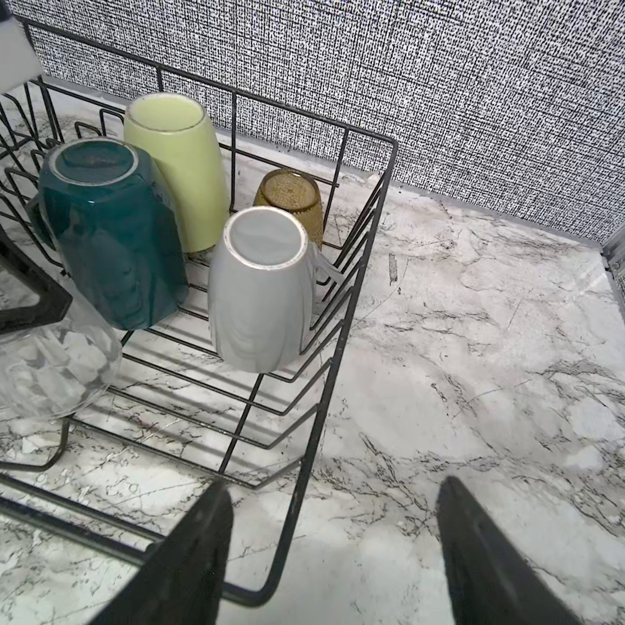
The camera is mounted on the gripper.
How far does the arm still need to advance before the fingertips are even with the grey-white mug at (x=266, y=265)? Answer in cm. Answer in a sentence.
Moving straight along its axis, the tool tip reaches the level of the grey-white mug at (x=266, y=265) after 13.2 centimeters.

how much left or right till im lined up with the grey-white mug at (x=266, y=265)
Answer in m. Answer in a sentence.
Centering the tool tip on the grey-white mug at (x=266, y=265) calls for a sideways translation of 0.037 meters to the left.

